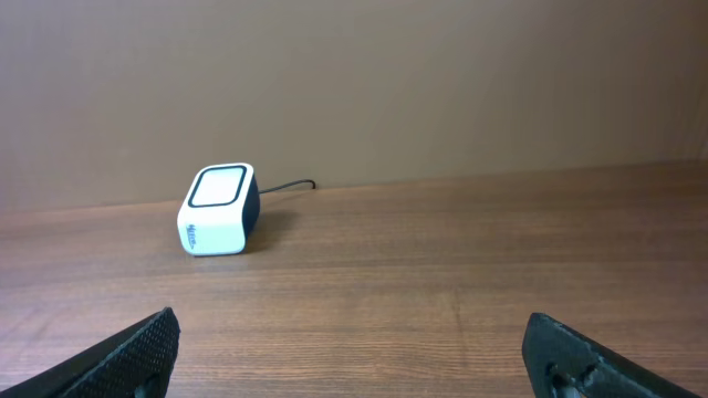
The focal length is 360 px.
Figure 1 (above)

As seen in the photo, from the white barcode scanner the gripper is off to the right.
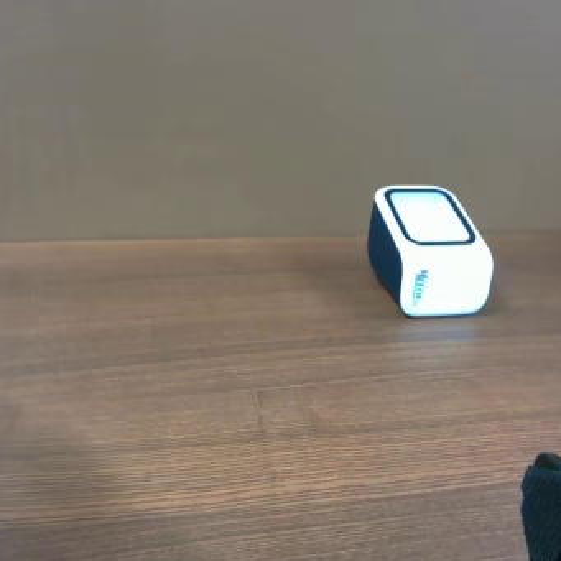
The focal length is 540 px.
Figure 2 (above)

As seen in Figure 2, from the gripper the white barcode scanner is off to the right.
